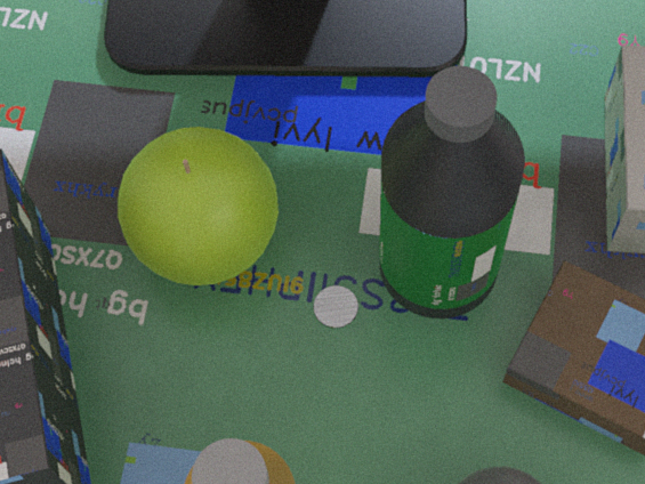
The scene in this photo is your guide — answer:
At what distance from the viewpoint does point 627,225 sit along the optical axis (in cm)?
60.6

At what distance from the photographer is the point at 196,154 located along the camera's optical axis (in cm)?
58.5

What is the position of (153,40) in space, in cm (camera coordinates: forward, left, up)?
(69.5, 10.1, 12.1)

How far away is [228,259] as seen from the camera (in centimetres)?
59.0

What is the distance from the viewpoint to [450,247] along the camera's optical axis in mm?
539

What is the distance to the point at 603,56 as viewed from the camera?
69.1 centimetres

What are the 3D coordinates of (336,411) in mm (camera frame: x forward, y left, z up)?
(605, -7, -89)

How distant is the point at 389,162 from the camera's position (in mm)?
522

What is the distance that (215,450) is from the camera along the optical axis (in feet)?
1.54

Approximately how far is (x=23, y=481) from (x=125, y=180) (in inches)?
6.49

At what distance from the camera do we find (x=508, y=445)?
0.59 metres

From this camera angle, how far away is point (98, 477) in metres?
0.59

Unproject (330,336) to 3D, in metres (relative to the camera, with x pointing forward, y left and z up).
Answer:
(0.623, -0.004, -0.051)

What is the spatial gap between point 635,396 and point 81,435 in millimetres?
284
